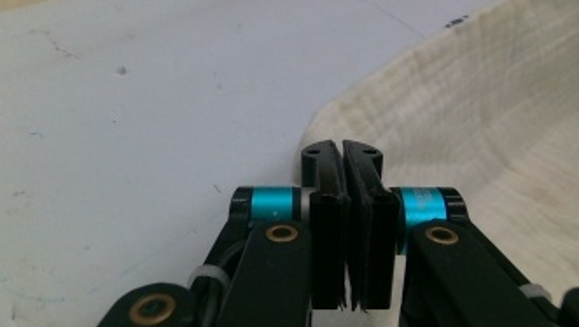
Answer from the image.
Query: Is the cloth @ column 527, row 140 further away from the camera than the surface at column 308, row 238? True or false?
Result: True.
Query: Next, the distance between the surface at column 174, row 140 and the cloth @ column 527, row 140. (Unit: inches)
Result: 8.1in.
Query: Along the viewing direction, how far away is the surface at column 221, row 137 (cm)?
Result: 20.2cm.
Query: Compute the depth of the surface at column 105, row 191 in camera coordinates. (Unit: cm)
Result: 17.6cm.
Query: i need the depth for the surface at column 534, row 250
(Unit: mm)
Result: 182mm.
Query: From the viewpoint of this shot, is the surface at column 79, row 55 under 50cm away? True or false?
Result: True.
